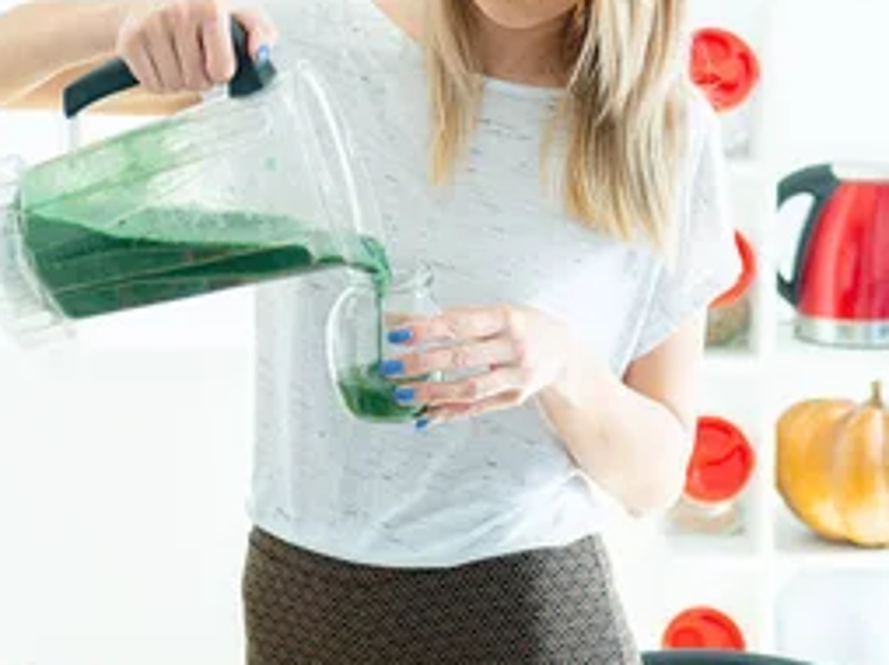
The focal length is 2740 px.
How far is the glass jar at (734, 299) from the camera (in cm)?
362.3
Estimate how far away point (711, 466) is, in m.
3.60
